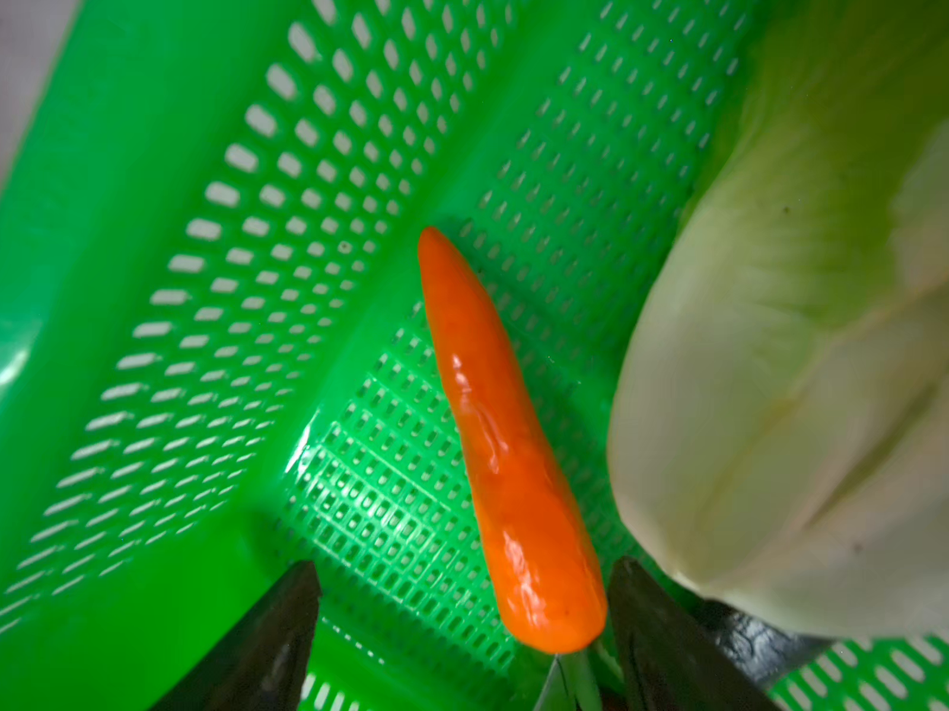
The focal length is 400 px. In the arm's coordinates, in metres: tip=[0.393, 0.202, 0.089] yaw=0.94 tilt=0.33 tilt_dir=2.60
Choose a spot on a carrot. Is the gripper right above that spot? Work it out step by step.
Carrot: at (502, 461)
Where the gripper would land: (464, 460)
Error right in the picture ≈ 0.013 m
Error up in the picture ≈ 0.013 m
Picture right, in the arm's axes = (cos(yaw), sin(yaw)) = (cos(0.94), sin(0.94)) = (0.590, 0.808)
Picture up, in the arm's axes = (-sin(yaw), cos(yaw)) = (-0.808, 0.590)
Move = error right * picture right + error up * picture up = 0.013 * (0.590, 0.808) + 0.013 * (-0.808, 0.590) = (-0.003, 0.018) m
New position = tip + move = (0.393, 0.202) + (-0.003, 0.018) = (0.390, 0.220) m
Length of the move = sqrt((-0.003)^2 + 0.018^2) = 0.018 m
Lined up (within 0.02 m)? 0.018 < 0.02, so yes
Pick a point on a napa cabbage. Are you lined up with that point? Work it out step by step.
Napa cabbage: at (841, 370)
Where the gripper would land: (464, 460)
Error right in the picture ≈ 0.067 m
Error up in the picture ≈ 0.050 m
Picture right, in the arm's axes = (cos(yaw), sin(yaw)) = (cos(0.94), sin(0.94)) = (0.590, 0.808)
Picture up, in the arm's axes = (-sin(yaw), cos(yaw)) = (-0.808, 0.590)
Move = error right * picture right + error up * picture up = 0.067 * (0.590, 0.808) + 0.050 * (-0.808, 0.590) = (-0.001, 0.084) m
New position = tip + move = (0.393, 0.202) + (-0.001, 0.084) = (0.392, 0.286) m
Length of the move = sqrt((-0.001)^2 + 0.084^2) = 0.084 m
Lined up (within 0.02 m)? 0.084 >= 0.02, so no
